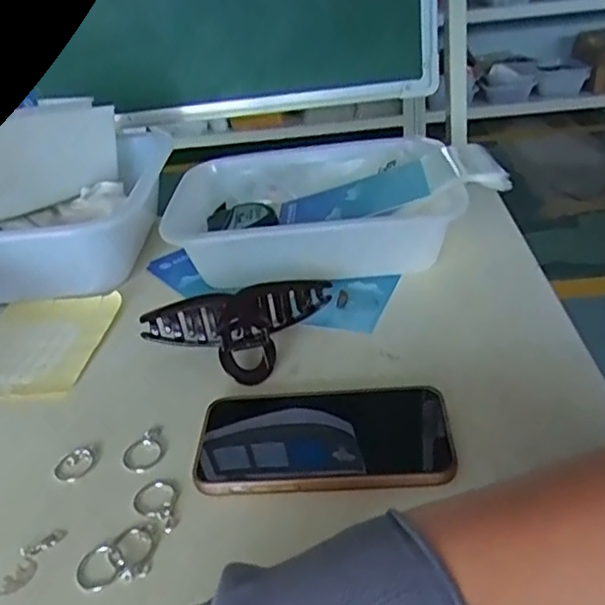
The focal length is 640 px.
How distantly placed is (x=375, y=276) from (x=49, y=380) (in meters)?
0.272

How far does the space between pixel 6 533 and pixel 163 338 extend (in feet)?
0.573

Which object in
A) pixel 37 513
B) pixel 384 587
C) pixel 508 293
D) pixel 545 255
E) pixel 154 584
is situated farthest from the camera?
pixel 545 255

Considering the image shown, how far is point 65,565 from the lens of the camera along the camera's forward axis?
33.3 cm

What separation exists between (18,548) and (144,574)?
0.077 meters

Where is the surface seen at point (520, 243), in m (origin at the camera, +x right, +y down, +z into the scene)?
(0.195, -0.053, 0.573)

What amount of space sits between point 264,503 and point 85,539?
0.097 metres

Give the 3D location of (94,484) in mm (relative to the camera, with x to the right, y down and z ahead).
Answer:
(-123, 108, 381)

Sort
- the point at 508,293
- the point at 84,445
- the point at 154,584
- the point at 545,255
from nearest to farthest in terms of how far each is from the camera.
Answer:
the point at 154,584 < the point at 84,445 < the point at 508,293 < the point at 545,255

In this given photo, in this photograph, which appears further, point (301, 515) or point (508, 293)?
point (508, 293)

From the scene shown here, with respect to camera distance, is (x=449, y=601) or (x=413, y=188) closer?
(x=449, y=601)

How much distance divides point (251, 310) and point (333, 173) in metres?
0.236

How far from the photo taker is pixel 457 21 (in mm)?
789

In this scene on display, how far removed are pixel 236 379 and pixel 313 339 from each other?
68 millimetres

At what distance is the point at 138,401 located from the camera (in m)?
0.439

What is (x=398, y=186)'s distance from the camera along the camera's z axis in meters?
0.561

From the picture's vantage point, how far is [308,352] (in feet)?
1.511

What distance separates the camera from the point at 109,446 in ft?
1.326

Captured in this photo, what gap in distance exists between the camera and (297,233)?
50.2cm

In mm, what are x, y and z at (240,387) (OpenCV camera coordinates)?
(-42, 58, 438)

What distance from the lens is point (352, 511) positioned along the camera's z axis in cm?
34.8

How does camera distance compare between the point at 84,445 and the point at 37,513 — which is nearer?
the point at 37,513

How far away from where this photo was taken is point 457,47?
81.2 cm
